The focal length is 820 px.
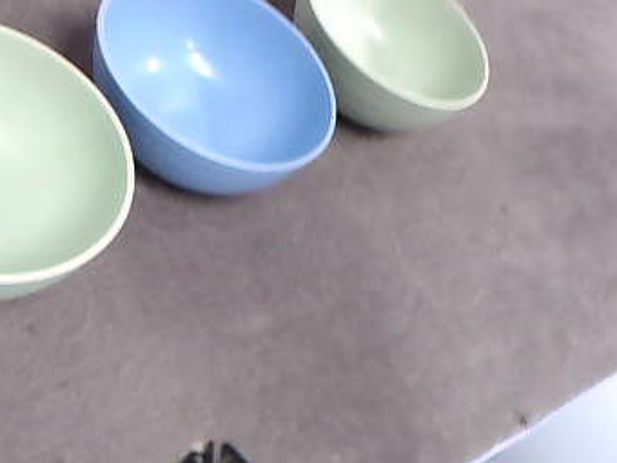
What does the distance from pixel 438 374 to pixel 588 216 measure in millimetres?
238

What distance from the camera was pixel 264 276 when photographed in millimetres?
448

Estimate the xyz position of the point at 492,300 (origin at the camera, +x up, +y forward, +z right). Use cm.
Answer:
(-4.4, 53.4, 11.5)

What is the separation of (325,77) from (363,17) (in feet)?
0.510

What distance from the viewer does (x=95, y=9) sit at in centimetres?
50.1

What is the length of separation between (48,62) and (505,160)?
14.41 inches

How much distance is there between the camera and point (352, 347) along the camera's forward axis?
17.77 inches

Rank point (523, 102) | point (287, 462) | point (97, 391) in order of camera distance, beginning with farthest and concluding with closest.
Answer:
point (523, 102) → point (287, 462) → point (97, 391)

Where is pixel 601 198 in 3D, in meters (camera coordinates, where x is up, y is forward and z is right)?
(0.023, 0.671, 0.223)

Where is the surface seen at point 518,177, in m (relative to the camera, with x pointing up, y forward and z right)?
(0.038, 0.629, 0.151)

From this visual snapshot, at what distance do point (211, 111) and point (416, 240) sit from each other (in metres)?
0.152

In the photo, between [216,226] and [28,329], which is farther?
[216,226]

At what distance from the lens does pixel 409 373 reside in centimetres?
46.1

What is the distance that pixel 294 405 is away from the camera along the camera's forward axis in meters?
0.408

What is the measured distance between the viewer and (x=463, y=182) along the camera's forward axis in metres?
0.593

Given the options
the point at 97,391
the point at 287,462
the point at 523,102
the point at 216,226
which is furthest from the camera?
the point at 523,102

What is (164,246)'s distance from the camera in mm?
425

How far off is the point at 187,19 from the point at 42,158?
14.4 centimetres

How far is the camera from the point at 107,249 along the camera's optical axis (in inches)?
15.99

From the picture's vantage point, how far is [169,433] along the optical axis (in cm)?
36.3

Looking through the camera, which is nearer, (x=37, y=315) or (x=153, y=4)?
(x=37, y=315)

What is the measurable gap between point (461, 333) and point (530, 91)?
28.6 cm

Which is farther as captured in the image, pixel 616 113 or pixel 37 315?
pixel 616 113
